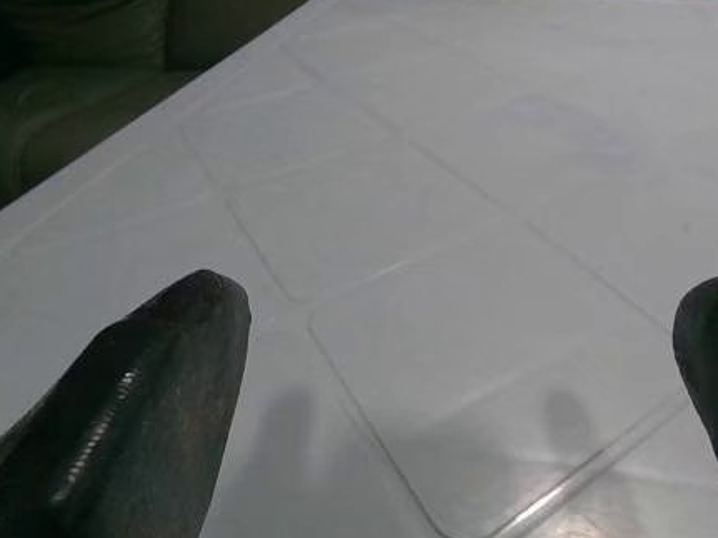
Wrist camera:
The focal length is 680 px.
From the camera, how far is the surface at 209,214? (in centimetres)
~31.7 centimetres
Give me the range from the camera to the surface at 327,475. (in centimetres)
~18.5 centimetres
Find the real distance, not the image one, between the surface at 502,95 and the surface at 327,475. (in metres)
~0.320 metres
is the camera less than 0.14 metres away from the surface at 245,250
Nope
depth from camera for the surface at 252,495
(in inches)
~7.1 inches
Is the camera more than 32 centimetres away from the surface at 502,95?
Yep
